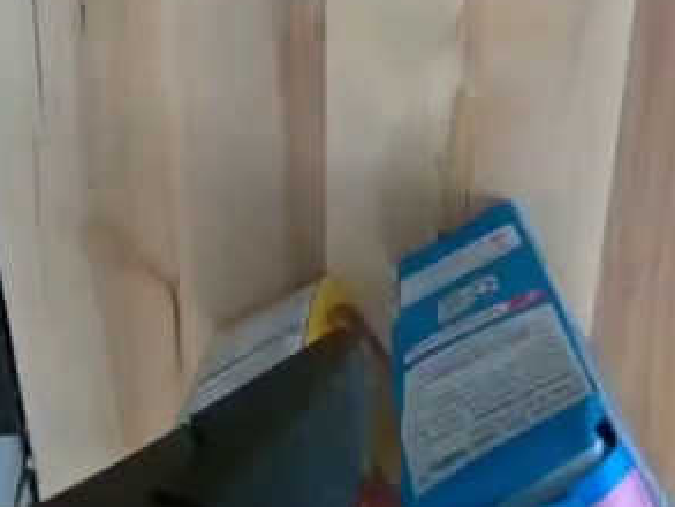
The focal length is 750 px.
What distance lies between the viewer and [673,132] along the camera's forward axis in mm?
217

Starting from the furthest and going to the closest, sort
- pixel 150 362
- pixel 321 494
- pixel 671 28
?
1. pixel 150 362
2. pixel 671 28
3. pixel 321 494

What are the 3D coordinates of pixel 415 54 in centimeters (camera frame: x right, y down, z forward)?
(2.3, -5.8, 21.5)

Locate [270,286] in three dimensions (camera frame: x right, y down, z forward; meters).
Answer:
(-0.019, 0.010, 0.247)

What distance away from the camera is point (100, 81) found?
225 millimetres

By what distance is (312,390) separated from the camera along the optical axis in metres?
0.085

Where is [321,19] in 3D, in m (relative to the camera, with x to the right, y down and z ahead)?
(-0.004, -0.066, 0.214)

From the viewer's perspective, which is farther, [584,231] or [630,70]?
[584,231]

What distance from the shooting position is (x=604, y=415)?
116 millimetres

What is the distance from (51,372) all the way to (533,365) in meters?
0.176

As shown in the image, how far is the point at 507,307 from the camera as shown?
168mm

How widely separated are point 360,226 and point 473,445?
0.114 m

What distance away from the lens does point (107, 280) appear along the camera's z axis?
249 mm

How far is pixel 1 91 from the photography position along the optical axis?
0.750 feet

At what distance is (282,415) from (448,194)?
0.160m

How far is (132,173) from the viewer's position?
9.26 inches

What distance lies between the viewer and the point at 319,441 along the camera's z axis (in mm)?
83

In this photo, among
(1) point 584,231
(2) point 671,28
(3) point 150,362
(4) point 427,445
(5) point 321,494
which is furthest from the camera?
(3) point 150,362

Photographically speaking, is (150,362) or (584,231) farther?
(150,362)

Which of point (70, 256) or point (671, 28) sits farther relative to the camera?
point (70, 256)

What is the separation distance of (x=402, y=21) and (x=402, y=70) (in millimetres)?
14

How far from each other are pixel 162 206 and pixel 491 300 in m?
0.110

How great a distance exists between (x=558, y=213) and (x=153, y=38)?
128 millimetres
